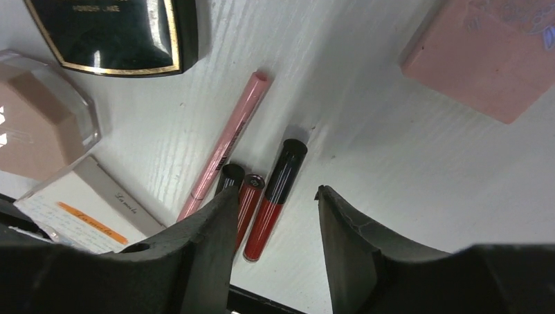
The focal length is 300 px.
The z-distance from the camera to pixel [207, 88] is 0.151 m.
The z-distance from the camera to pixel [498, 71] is 0.113 m.
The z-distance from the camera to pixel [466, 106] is 0.133 m.
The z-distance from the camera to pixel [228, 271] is 0.117 m.
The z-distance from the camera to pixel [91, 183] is 0.191 m.
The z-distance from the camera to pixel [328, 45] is 0.129 m.
